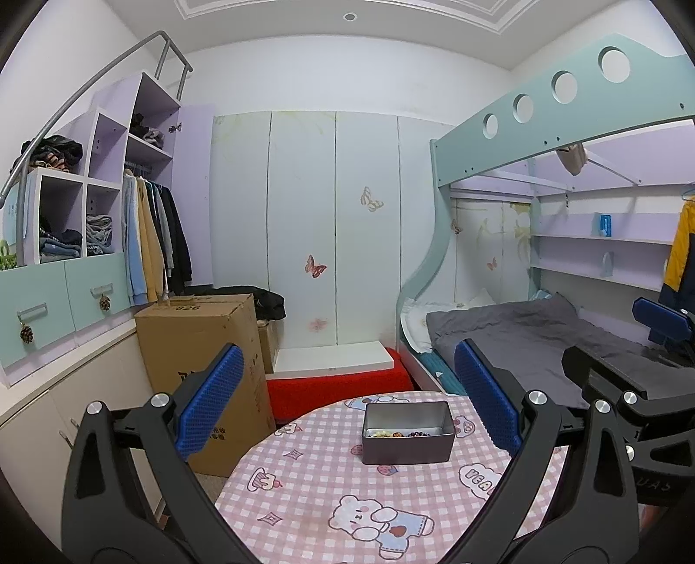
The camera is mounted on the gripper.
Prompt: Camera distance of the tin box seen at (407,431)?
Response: That's 1.4ft.

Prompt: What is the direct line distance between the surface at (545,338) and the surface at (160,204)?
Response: 6.8ft

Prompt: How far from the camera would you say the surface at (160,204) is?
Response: Looks like 3.6ft.

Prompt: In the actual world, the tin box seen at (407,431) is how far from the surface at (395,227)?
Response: It comes to 4.3ft.

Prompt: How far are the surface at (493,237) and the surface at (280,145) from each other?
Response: Approximately 5.0ft.

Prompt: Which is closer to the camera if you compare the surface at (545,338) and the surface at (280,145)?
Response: It looks like the surface at (545,338) is nearer.

